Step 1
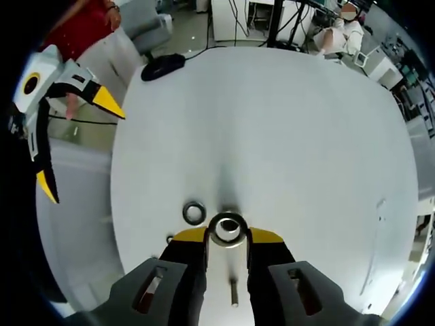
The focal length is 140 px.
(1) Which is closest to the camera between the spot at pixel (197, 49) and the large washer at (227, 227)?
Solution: The large washer at (227, 227)
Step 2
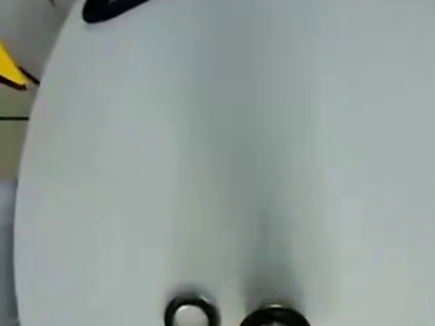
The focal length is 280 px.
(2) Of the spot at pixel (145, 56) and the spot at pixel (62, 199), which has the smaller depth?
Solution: The spot at pixel (62, 199)
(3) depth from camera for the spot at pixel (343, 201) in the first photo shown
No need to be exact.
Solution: 19 cm
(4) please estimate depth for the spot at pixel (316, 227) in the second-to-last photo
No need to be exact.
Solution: 18 cm
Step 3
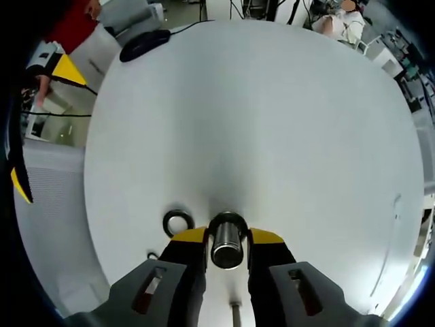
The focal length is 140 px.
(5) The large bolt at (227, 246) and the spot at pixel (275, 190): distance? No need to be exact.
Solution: 9 cm
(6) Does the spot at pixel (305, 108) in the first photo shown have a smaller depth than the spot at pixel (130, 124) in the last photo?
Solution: Nope
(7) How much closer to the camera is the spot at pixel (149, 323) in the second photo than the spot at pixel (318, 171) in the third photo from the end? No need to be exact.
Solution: 5 cm
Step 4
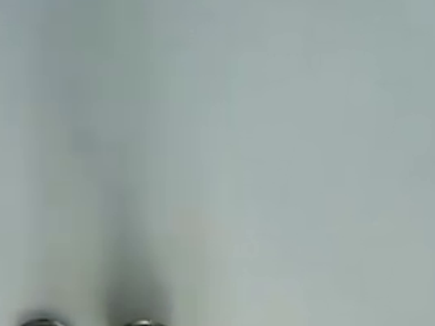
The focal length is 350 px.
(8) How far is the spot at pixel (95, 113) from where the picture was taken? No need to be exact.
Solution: 19 cm
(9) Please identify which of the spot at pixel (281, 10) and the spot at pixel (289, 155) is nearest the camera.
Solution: The spot at pixel (289, 155)
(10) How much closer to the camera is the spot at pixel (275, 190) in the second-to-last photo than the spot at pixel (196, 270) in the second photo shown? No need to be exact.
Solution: 2 cm
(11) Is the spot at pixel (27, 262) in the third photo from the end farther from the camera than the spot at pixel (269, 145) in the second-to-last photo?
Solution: Yep
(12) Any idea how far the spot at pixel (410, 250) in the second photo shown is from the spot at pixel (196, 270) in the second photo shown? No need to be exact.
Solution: 13 cm
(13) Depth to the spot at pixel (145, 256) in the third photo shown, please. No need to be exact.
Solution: 13 cm
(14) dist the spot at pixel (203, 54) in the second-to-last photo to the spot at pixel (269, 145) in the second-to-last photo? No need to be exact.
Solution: 17 cm
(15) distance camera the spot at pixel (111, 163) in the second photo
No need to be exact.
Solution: 20 cm
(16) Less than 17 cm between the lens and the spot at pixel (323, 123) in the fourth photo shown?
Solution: Nope
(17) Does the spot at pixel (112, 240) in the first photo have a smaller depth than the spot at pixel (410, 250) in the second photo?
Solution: Nope
